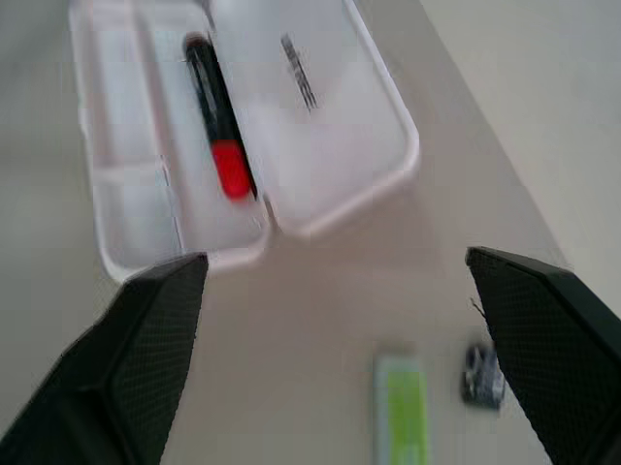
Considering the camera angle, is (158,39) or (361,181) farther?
(158,39)

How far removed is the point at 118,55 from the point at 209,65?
0.202 feet

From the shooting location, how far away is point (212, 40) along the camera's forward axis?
0.879 feet

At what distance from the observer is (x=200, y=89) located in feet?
0.830

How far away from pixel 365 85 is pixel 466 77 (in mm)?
226

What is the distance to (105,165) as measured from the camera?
0.739ft

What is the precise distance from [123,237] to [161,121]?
8.1 cm

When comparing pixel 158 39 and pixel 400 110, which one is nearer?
pixel 400 110

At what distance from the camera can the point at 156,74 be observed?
0.849 feet

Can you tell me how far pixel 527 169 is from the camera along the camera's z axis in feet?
1.011

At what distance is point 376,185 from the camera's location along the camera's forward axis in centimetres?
16.6

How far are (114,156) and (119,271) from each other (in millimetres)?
73

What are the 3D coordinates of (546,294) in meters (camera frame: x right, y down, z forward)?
(0.045, 0.012, 0.070)

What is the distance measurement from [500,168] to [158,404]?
31.0 cm

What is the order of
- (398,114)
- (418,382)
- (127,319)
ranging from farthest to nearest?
(418,382) → (398,114) → (127,319)

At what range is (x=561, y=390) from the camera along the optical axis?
0.216 ft

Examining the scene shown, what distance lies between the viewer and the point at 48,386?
2.18 inches

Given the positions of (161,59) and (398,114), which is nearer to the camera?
(398,114)

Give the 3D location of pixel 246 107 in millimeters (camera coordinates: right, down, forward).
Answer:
(-37, -80, 243)

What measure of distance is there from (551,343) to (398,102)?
121 millimetres

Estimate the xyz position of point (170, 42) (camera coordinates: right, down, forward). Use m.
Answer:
(-0.096, -0.136, 0.272)

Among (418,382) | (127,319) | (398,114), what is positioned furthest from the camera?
(418,382)

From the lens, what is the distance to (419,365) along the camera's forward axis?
21.9cm
